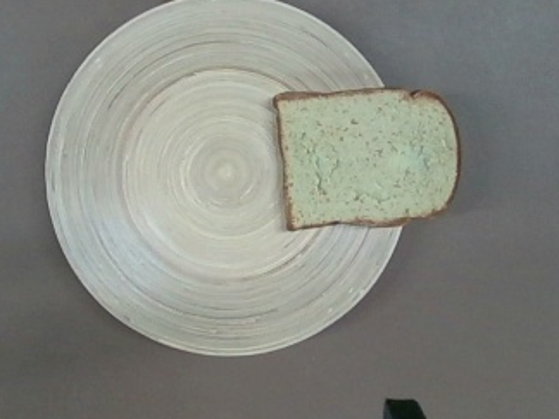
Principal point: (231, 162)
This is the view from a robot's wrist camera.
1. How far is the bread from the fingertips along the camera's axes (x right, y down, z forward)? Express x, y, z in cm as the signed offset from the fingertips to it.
(12.0, -6.8, 36.5)
